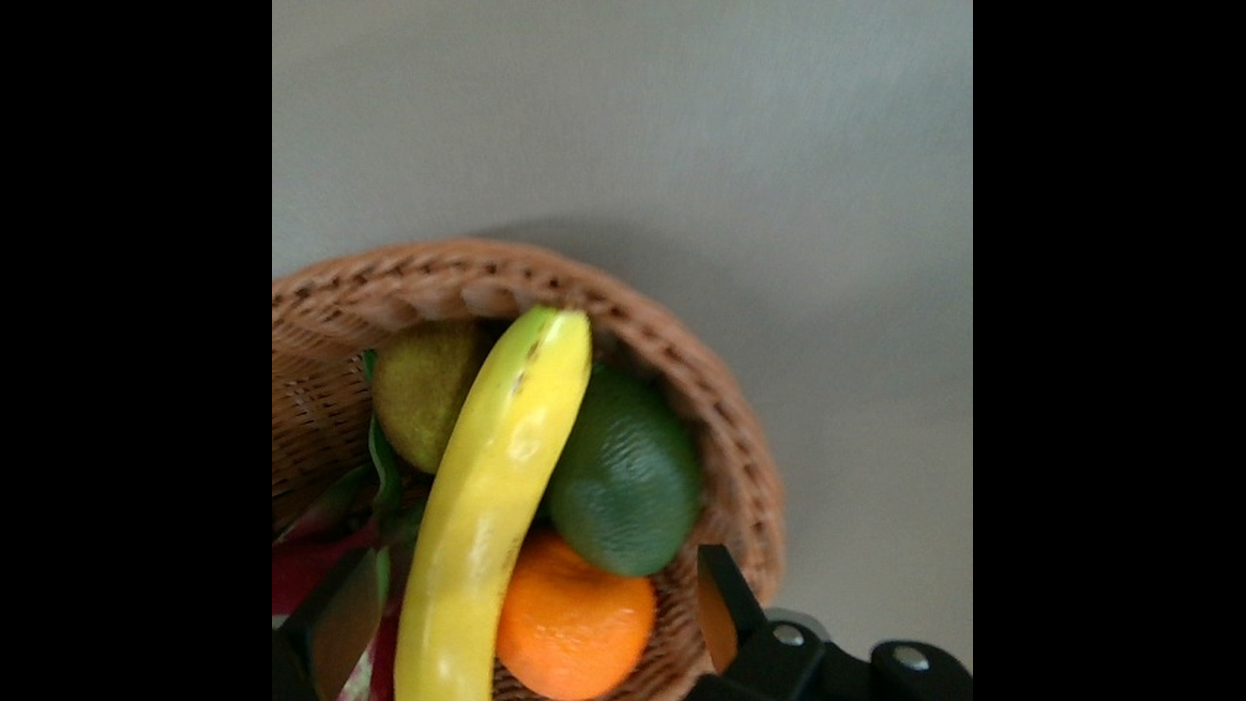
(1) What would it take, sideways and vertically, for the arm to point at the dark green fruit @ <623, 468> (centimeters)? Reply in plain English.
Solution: 2.9 cm to the right and 1.3 cm up in the tool frame.
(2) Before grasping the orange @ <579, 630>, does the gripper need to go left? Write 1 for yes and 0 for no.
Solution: 0
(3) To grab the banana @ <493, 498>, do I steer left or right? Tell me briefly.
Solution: Left, as far as I can tell.
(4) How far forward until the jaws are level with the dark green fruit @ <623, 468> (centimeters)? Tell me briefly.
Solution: Looks like 4.5 cm.
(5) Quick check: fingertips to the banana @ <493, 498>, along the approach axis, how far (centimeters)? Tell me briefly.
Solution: That'd be 3.3 cm.
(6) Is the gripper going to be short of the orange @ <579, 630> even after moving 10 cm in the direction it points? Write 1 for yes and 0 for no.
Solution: 0
